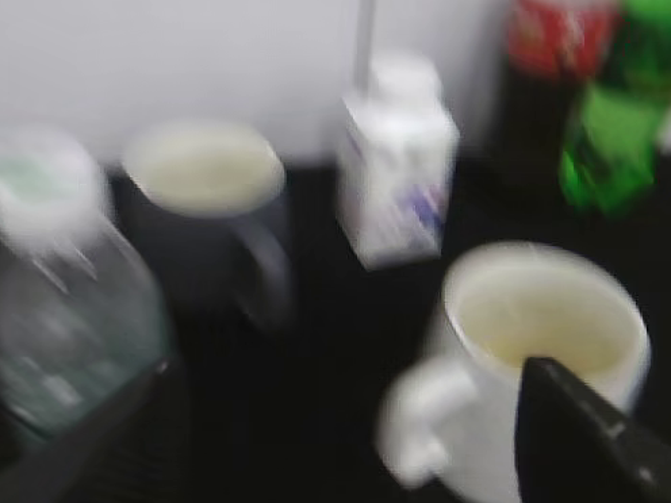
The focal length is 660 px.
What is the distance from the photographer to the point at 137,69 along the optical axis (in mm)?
443

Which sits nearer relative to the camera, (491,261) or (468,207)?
(491,261)

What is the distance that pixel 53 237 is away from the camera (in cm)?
19.5

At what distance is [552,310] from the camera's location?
1.007 ft

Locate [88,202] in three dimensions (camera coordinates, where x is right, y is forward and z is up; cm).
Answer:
(-7.3, 19.8, 1.5)

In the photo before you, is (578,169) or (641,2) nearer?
(641,2)

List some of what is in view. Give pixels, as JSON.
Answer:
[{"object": "cup", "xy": [518, 364]}]

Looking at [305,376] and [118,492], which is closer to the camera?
[118,492]

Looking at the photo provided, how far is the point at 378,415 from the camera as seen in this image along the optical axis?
329 millimetres

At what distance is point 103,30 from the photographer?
0.422 m

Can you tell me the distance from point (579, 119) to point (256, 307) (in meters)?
0.260

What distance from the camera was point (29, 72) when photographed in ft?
1.414

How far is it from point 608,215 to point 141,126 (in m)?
0.337

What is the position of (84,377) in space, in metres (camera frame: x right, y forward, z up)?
(-0.084, 0.226, -0.042)

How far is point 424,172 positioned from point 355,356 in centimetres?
11.5

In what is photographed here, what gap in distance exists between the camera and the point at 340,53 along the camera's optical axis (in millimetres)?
461

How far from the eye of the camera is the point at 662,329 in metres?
0.389

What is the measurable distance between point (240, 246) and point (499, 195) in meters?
0.217
